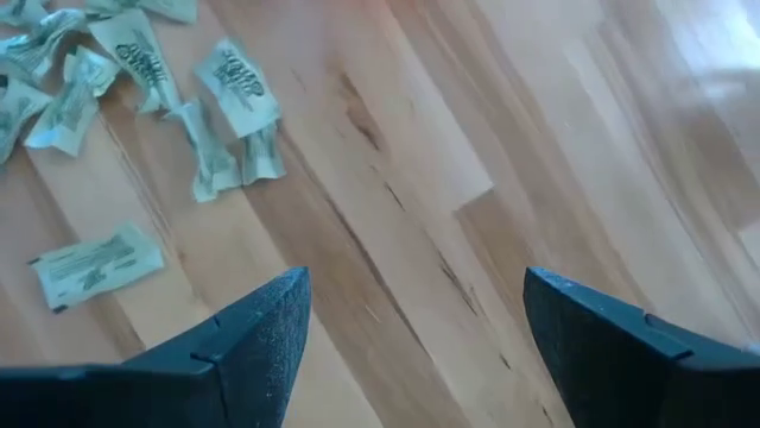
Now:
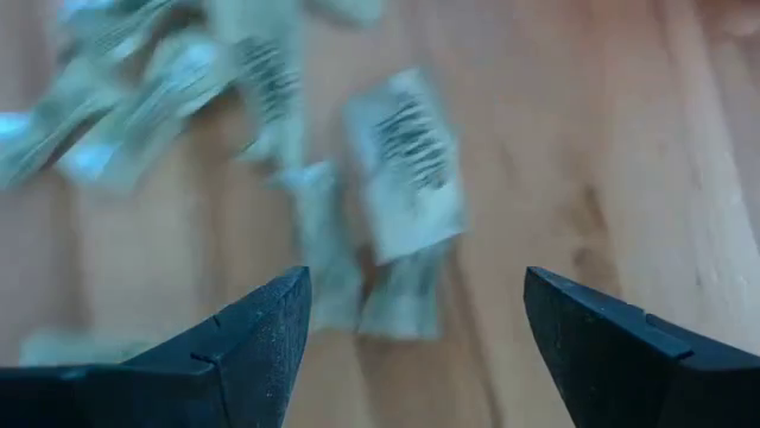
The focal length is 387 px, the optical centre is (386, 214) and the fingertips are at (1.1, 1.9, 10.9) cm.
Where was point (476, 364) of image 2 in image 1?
[315, 184]
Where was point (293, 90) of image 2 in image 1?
[160, 66]
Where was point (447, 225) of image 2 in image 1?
[272, 113]
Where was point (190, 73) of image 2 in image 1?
[91, 72]
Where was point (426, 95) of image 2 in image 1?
[237, 49]
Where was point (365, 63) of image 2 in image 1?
[197, 41]
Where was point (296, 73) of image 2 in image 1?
[158, 56]
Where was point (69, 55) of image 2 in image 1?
[2, 81]
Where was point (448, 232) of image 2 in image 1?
[273, 117]
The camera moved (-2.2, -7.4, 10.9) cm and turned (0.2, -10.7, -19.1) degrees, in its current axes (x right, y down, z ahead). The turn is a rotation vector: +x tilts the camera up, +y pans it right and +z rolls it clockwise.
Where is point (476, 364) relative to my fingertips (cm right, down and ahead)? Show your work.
Match in image 1: (315, 184)
Lens distortion: small
Corrected for the turn = (315, 184) rotated by (-0.2, 10.7, 19.1) degrees = (400, 176)
Parallax in y = 176 - 364 = -188 px
Pixels from centre = 176 - 214 = -38 px
Depth = (focal length · move down - pixels from centre · move ahead) / parallax = (387 · (-7.4) - (-38) · 10.9) / (-188) = (-2863.8 - (-414.2)) / (-188) = -2449.6 / (-188) = 13.0 cm
Right of the camera = (x - centre x) · depth / focal length = (476 - 386) · 13.0 / 387 = 3.0 cm
Down from the camera = (y - centre y) · depth / focal length = (364 - 214) · 13.0 / 387 = 5.0 cm
From the fingertips = (right, down, depth) - fingertips = (3.0, 5.0, 13.0) - (1.1, 1.9, 10.9) = (1.9, 3.1, 2.1) cm
Between the fingers? no
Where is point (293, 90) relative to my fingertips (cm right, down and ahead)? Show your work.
Match in image 1: (160, 66)
Lens distortion: small
Corrected for the turn = (160, 66) rotated by (-0.2, 10.7, 19.1) degrees = (301, 29)
Parallax in y = 29 - 90 = -61 px
Pixels from centre = 29 - 214 = -185 px
Depth = (focal length · move down - pixels from centre · move ahead) / parallax = (387 · (-7.4) - (-185) · 10.9) / (-61) = (-2863.8 - (-2016.5)) / (-61) = -847.3 / (-61) = 13.9 cm
Right of the camera = (x - centre x) · depth / focal length = (293 - 386) · 13.9 / 387 = -3.3 cm
Down from the camera = (y - centre y) · depth / focal length = (90 - 214) · 13.9 / 387 = -4.5 cm
From the fingertips = (right, down, depth) - fingertips = (-3.3, -4.5, 13.9) - (1.1, 1.9, 10.9) = (-4.4, -6.4, 3.0) cm
Between the fingers? no
